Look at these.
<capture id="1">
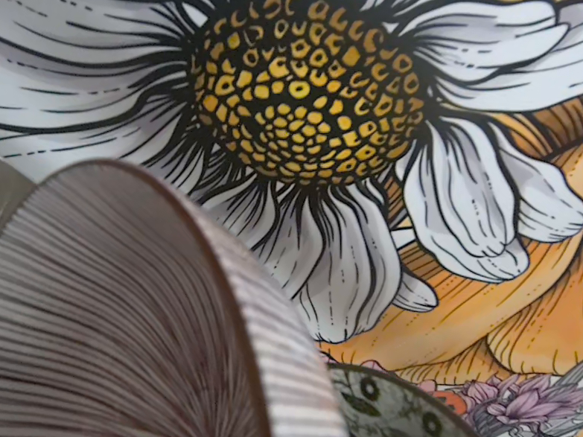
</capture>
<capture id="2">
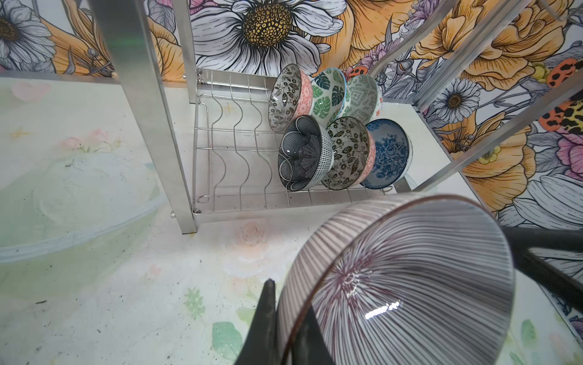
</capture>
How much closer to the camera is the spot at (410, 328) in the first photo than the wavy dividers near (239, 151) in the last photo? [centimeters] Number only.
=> 6.5
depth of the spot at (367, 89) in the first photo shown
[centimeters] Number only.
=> 22.3
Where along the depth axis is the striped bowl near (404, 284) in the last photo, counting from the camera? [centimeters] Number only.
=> 12.3
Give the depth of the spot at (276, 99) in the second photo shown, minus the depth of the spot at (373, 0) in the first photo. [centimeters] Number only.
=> 23.2
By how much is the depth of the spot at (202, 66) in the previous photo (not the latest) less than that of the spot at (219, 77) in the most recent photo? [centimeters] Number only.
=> 21.8
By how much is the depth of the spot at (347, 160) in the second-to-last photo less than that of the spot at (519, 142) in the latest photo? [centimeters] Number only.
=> 25.6
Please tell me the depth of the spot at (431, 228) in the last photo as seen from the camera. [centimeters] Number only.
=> 10.5
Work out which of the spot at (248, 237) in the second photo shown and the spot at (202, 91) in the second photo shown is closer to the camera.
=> spot at (248, 237) in the second photo shown
